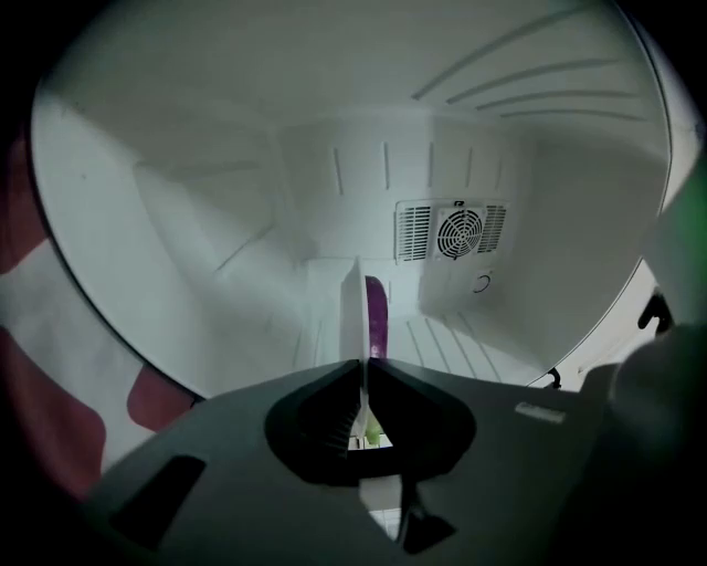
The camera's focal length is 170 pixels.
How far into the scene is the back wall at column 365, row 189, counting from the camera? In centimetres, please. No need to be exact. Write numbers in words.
Nineteen centimetres.
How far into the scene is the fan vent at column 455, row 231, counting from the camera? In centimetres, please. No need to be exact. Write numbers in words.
Twenty-three centimetres.
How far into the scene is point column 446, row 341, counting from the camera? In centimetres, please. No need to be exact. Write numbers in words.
Twenty-seven centimetres.
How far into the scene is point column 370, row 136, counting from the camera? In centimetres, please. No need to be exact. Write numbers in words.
Fifteen centimetres.
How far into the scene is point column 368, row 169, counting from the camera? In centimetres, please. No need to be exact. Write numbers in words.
Eighteen centimetres.
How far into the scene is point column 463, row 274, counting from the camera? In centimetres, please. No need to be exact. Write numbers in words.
Twenty-nine centimetres.
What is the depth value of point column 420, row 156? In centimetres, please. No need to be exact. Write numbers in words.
Seventeen centimetres.
